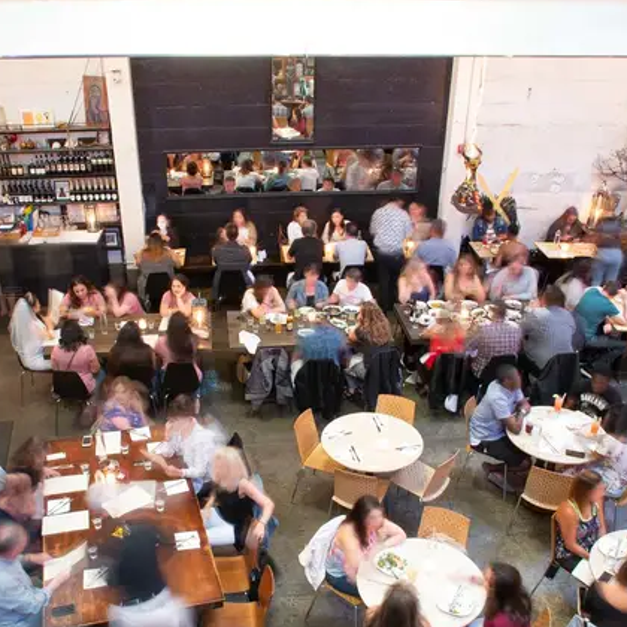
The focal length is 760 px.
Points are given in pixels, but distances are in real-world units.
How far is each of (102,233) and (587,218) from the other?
22.6ft

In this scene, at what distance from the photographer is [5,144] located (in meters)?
10.2

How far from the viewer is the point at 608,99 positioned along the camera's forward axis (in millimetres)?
10773

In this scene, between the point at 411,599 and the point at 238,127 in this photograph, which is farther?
the point at 238,127

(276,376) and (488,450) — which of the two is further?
(276,376)

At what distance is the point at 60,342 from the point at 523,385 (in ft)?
14.1

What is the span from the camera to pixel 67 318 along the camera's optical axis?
295 inches

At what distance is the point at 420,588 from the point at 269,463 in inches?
97.5

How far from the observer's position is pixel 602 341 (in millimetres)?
8053

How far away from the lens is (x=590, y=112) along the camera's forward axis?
10825 mm

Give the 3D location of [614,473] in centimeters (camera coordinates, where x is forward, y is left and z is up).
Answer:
(554, -219, -118)

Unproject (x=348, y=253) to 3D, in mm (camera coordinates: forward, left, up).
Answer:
(9001, -406, 700)

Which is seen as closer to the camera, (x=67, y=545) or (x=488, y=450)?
(x=67, y=545)

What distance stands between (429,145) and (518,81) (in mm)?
1431

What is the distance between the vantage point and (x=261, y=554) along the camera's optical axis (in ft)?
16.1

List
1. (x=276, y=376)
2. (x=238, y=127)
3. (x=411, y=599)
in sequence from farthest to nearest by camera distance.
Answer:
(x=238, y=127) > (x=276, y=376) > (x=411, y=599)

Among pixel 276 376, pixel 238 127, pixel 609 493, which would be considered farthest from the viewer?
pixel 238 127

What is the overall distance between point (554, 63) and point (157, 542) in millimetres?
8619

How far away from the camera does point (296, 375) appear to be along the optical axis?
712cm

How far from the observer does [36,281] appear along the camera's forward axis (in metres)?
9.97

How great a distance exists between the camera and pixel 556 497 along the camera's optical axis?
18.0ft

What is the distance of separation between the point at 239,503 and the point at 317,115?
6954mm

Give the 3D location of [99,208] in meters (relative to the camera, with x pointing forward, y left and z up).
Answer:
(10.55, 3.00, 1.46)
